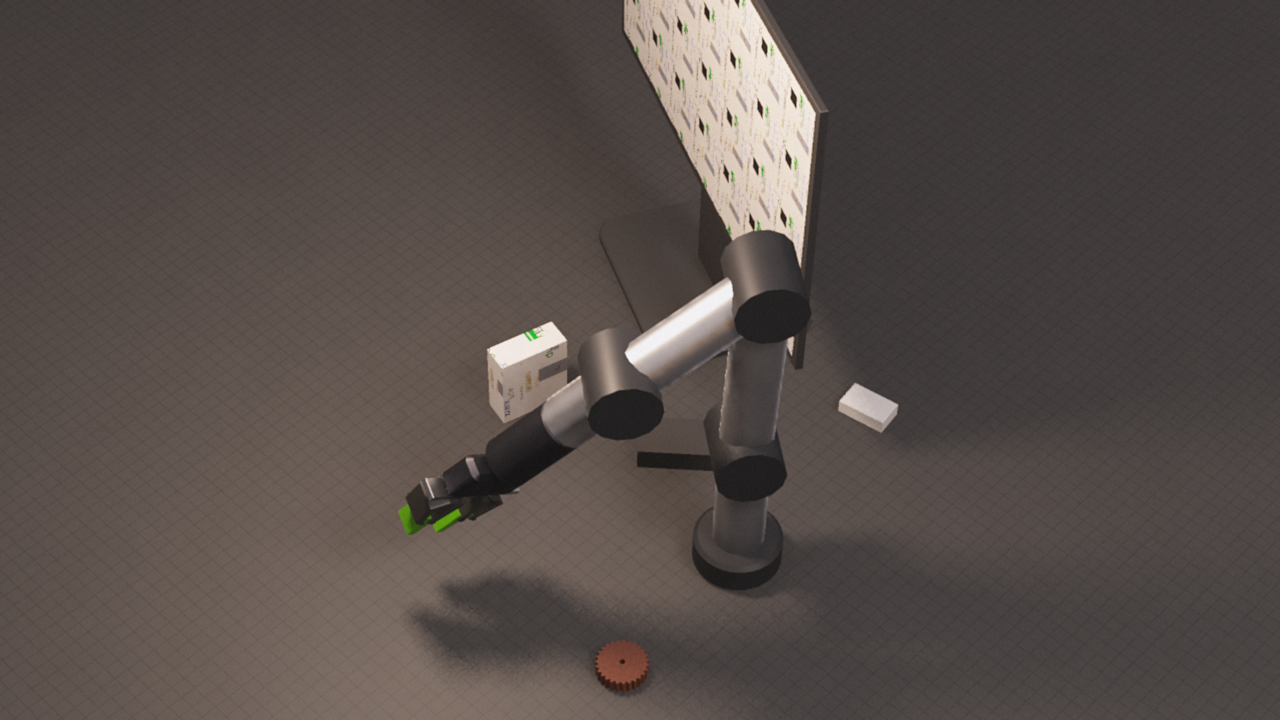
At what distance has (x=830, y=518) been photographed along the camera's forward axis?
2235 millimetres

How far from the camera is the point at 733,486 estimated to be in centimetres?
206.6

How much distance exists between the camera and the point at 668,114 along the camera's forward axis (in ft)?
7.90

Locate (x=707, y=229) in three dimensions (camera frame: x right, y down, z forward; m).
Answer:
(0.070, -0.135, 2.403)

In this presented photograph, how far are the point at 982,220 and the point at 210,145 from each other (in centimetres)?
85.7

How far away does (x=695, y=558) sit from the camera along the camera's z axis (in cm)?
217.9

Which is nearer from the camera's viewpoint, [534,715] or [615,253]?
[534,715]

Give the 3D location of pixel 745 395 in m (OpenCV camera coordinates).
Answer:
(0.091, 0.031, 1.998)

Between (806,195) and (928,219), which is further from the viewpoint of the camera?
(928,219)

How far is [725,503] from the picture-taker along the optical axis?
211.2cm

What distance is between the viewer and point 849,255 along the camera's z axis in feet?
8.13

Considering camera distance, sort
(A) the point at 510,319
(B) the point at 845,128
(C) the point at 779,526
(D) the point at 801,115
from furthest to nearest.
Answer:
(B) the point at 845,128 → (A) the point at 510,319 → (C) the point at 779,526 → (D) the point at 801,115

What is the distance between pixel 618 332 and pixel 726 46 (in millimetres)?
353

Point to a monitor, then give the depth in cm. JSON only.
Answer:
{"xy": [730, 146], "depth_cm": 222.1}

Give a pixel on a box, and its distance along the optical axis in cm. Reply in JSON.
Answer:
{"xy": [526, 371], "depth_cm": 227.3}

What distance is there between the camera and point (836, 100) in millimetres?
2648

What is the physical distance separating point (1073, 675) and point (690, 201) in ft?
2.29

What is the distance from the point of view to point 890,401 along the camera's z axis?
2315mm

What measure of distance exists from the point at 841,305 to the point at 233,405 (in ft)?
2.08
